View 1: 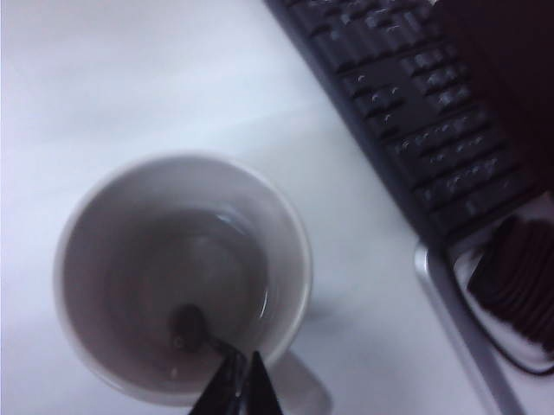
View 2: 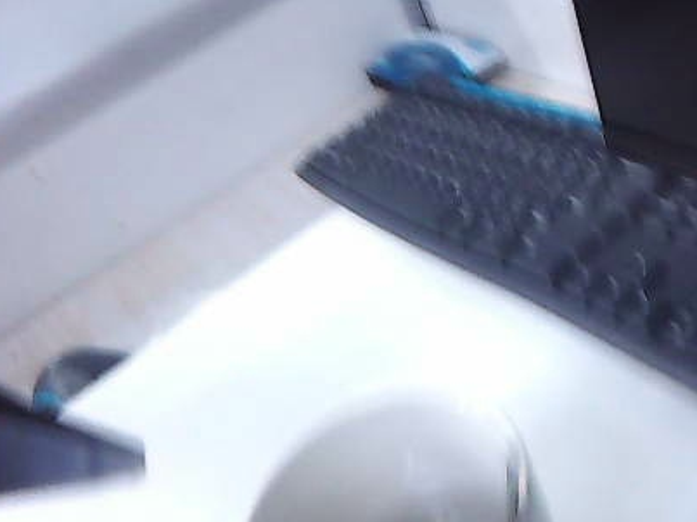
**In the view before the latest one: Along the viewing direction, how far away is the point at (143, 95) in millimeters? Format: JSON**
{"answer_mm": 293}

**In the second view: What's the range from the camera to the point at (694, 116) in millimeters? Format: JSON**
{"answer_mm": 295}

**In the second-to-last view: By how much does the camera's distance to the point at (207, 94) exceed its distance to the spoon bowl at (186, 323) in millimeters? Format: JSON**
{"answer_mm": 100}

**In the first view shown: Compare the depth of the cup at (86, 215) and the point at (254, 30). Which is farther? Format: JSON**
{"answer": "point at (254, 30)"}

